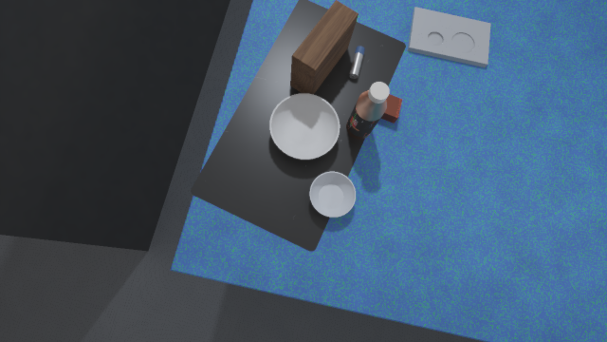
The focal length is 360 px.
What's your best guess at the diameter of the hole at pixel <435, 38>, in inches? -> 1.3in.
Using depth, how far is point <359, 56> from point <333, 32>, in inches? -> 4.3in.
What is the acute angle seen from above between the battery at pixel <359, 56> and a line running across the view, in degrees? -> 75 deg.
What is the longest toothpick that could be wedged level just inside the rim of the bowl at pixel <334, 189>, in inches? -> 3.1in.
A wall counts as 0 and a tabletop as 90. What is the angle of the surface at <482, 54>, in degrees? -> 90 deg.
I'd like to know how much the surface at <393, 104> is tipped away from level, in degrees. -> 25 deg.
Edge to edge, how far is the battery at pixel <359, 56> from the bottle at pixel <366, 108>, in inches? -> 3.0in.
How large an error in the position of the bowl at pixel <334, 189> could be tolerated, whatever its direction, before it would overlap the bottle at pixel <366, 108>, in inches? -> 3.3in.
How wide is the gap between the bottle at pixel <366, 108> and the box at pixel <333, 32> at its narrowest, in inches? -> 3.3in.
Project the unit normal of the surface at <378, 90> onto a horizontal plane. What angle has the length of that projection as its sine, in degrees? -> 0 deg.
